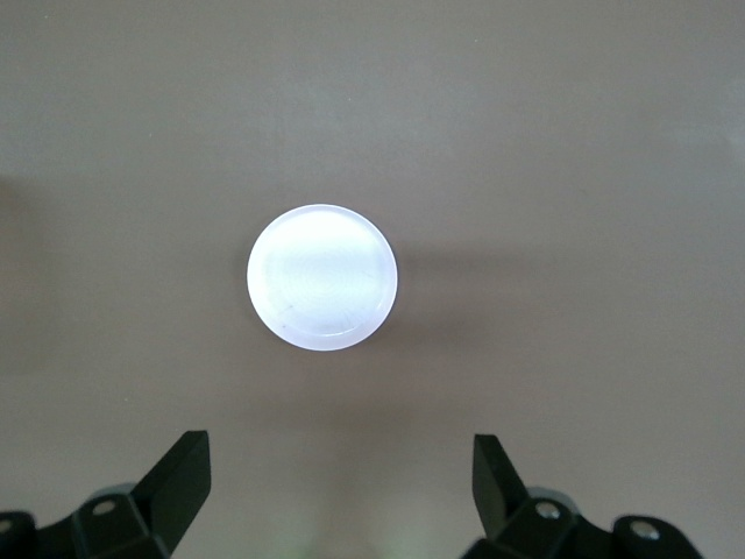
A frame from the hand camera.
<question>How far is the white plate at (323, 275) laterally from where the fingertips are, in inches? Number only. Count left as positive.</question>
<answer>2.0</answer>
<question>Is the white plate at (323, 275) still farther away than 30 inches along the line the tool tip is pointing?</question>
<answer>No.</answer>
